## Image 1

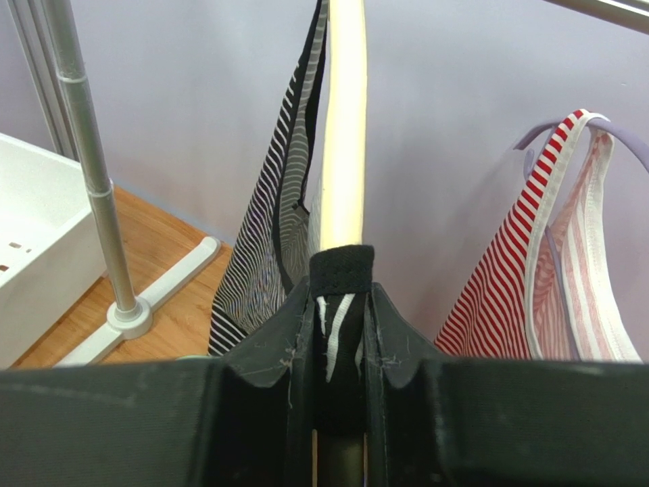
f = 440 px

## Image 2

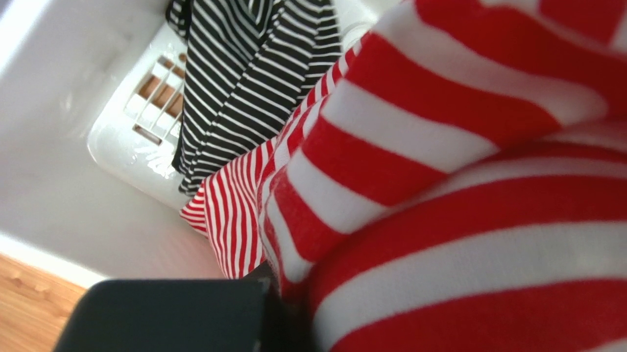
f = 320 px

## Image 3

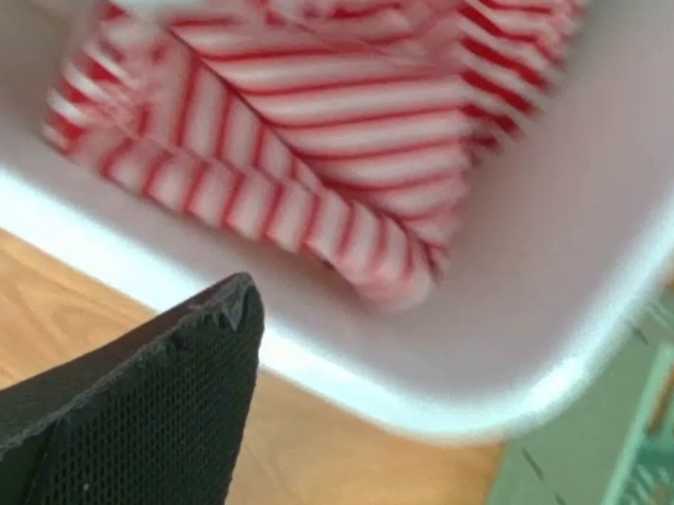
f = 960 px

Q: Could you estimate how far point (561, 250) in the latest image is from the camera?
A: The depth is 26.1 cm.
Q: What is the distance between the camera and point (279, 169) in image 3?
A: It's about 25.4 cm away.
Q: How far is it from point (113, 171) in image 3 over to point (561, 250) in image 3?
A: It's about 11.7 cm.
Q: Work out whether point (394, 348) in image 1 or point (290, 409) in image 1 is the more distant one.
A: Point (394, 348) in image 1.
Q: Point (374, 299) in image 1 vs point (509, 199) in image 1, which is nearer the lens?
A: Point (374, 299) in image 1 is the nearer one.
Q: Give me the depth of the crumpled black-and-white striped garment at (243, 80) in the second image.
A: Depth: 27.2 cm.
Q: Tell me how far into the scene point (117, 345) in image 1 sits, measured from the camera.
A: About 62.0 cm.
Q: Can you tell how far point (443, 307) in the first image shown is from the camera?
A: Depth: 63.6 cm.
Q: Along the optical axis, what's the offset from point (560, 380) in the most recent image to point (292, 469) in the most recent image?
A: 18.7 cm farther.
